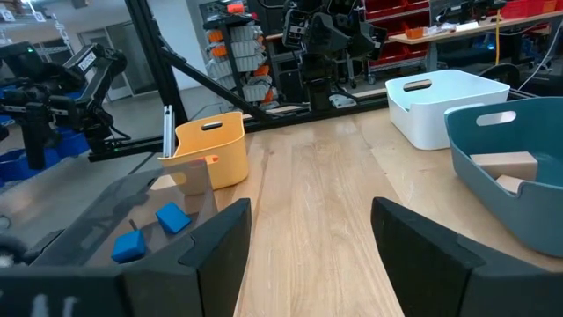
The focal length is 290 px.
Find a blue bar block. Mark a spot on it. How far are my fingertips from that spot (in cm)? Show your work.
Where the fingertips would meet: at (309, 207), depth ≈ 10.9 cm
Blue bar block: at (174, 220), depth ≈ 38.0 cm
Forward = object depth − fingertip depth = 38.0 − 10.9 = 27.1 cm
Right of the fingertips ≈ -15.4 cm
Down from the fingertips ≈ 6.4 cm
Total distance = √(forward² + right² + down²) = √(27.1² + (-15.4)² + 6.4²) = 31.8 cm
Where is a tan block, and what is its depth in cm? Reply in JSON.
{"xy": [515, 164], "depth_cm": 31.0}
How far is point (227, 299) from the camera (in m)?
0.077
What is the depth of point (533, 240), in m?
0.240
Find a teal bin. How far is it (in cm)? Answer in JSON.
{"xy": [529, 210], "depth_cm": 23.0}
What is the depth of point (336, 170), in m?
0.452
